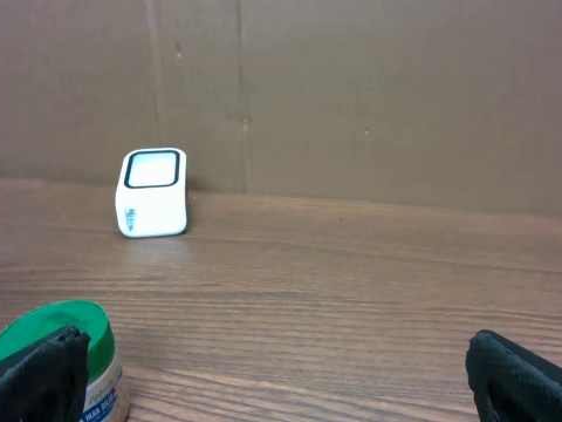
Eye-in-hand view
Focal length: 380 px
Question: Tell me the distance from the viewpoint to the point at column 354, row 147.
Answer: ~23.5 in

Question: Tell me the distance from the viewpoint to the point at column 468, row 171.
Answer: ~22.8 in

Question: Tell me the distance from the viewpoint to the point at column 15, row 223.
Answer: ~22.0 in

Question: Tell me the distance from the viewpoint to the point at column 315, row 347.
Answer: ~13.5 in

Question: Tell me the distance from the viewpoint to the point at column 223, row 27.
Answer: ~22.0 in

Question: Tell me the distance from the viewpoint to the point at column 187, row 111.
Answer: ~24.5 in

